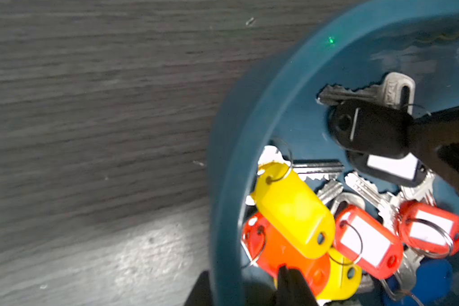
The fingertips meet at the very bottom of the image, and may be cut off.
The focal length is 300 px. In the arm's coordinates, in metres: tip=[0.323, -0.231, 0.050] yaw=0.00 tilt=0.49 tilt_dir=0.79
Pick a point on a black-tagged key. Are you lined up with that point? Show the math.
Black-tagged key: at (371, 133)
Going straight down, the gripper lands at: (213, 238)
Gap right in the image ≈ 0.061 m
Gap up in the image ≈ 0.042 m
Image right, in the arm's axes = (cos(yaw), sin(yaw)) = (cos(0.00), sin(0.00)) = (1.000, 0.000)
Image up, in the arm's axes = (-sin(yaw), cos(yaw)) = (0.000, 1.000)
Move = gap right × image right + gap up × image up = 0.061 × (1.000, 0.000) + 0.042 × (0.000, 1.000) = (0.061, 0.042) m
Goal = tip + move = (0.323, -0.231) + (0.061, 0.042) = (0.384, -0.189) m
Distance to move = √(0.061² + 0.042²) = 0.074 m
Lined up (within 0.02 m)? 0.074 ≥ 0.02, so no
